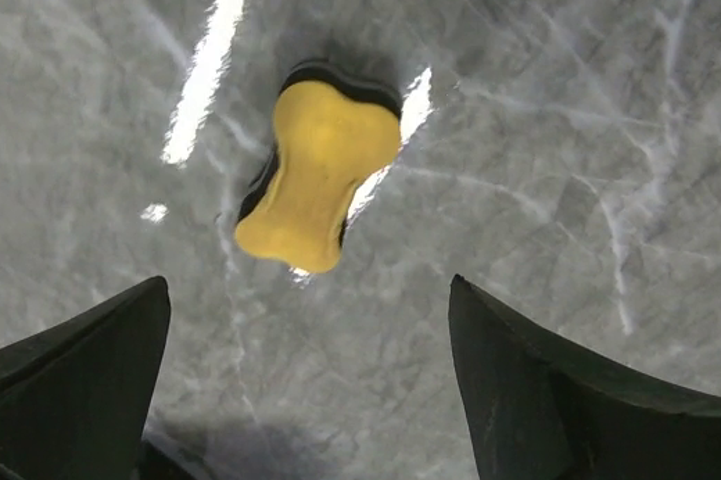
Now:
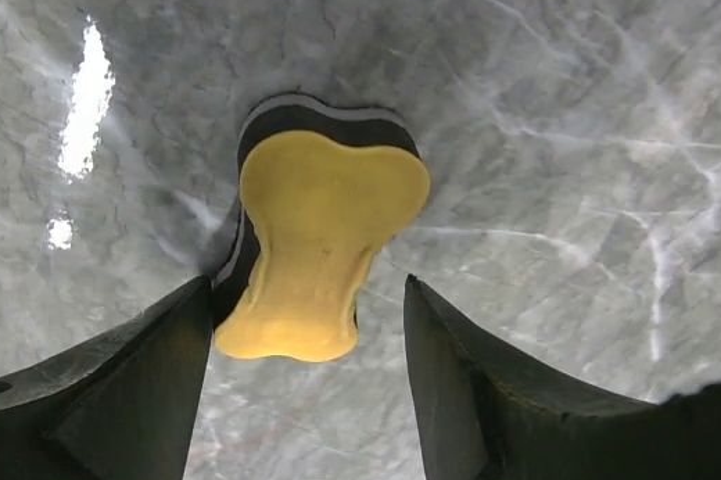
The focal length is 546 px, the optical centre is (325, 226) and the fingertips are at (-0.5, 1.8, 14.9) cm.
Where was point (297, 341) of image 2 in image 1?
[294, 250]
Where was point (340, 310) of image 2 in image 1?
[329, 228]
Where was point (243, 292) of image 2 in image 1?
[261, 198]
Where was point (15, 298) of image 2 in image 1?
[105, 187]
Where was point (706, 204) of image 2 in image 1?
[647, 177]
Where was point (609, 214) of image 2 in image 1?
[560, 175]
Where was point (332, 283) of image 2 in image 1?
[325, 204]
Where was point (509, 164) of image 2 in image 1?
[470, 119]
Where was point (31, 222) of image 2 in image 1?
[122, 126]
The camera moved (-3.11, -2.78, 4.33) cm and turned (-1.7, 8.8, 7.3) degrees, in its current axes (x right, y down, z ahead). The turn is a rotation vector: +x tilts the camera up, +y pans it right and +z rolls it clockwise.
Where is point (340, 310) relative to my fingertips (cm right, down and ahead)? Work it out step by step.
Match in image 1: (329, 228)
Lens distortion: small
Without the rotation = (329, 228) rotated by (1.7, -8.8, -7.3) degrees = (244, 217)
Shift in x = 244 - 340 = -96 px
Pixels from centre = 244 - 325 = -81 px
Depth = (focal length · move right - pixels from centre · move ahead) / shift = (546 · (-3.11) - (-81) · 4.33) / (-96) = (-1698.06 - (-350.73)) / (-96) = -1347.33 / (-96) = 14.0 cm
Right of the camera = (x - centre x) · depth / focal length = (340 - 325) · 14.0 / 546 = 0.4 cm
Down from the camera = (y - centre y) · depth / focal length = (310 - 226) · 14.0 / 546 = 2.2 cm
Offset = (right, down, depth) - fingertips = (0.4, 2.2, 14.0) - (-0.5, 1.8, 14.9) = (0.9, 0.4, -0.9) cm
Would closing now pinch that exact spot? yes
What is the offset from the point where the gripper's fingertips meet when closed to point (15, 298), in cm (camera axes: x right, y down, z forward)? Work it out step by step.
Match in image 1: (105, 187)
Lens distortion: small
Without the rotation = (105, 187) rotated by (1.7, -8.8, -7.3) degrees = (-5, 203)
Shift in y = 203 - 298 = -95 px
Pixels from centre = 203 - 226 = -23 px
Depth = (focal length · move down - pixels from centre · move ahead) / shift = (546 · (-2.78) - (-23) · 4.33) / (-95) = (-1517.88 - (-99.59)) / (-95) = -1418.29 / (-95) = 14.9 cm
Right of the camera = (x - centre x) · depth / focal length = (15 - 325) · 14.9 / 546 = -8.5 cm
Down from the camera = (y - centre y) · depth / focal length = (298 - 226) · 14.9 / 546 = 2.0 cm
Offset = (right, down, depth) - fingertips = (-8.5, 2.0, 14.9) - (-0.5, 1.8, 14.9) = (-8.0, 0.2, 0.0) cm
Would closing now pinch that exact spot? no
